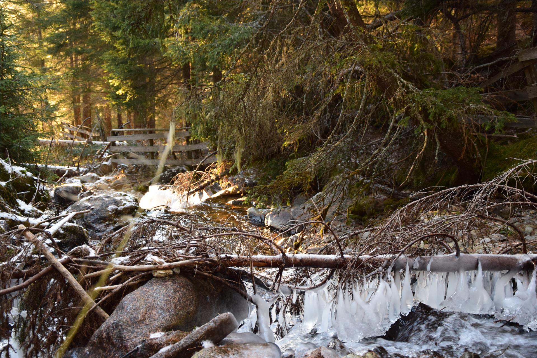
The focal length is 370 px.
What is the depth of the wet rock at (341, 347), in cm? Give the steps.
Edge pixels: (331, 340), (352, 353)
Real size ≈ 21.7 cm
Size in the image = √((352 − 331)² + (353 − 340)²) = 25 px
Depth = focal length × real size / size in the image = 370 × 21.7 / 25 = 321.2 cm
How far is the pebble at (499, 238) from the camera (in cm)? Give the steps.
Edge pixels: (490, 237), (506, 237)
Real size ≈ 20.8 cm
Size in the image = 506 − 490 = 16 px
Depth = focal length × real size / size in the image = 370 × 20.8 / 16 = 481.0 cm
